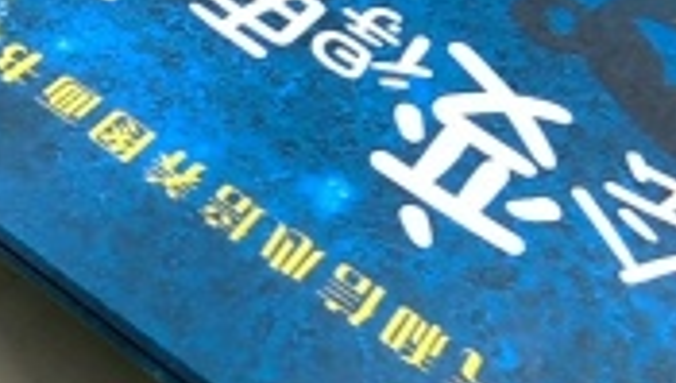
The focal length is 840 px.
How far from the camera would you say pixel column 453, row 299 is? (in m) Roughly 0.105 meters.
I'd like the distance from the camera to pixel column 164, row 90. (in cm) Roughly 11.5 centimeters.
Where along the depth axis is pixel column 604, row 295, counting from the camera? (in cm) Roughly 11.3 centimeters.
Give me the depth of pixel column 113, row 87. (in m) Roughly 0.112 meters.
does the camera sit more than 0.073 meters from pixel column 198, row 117 Yes.
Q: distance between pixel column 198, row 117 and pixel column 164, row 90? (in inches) Roughly 0.3 inches.
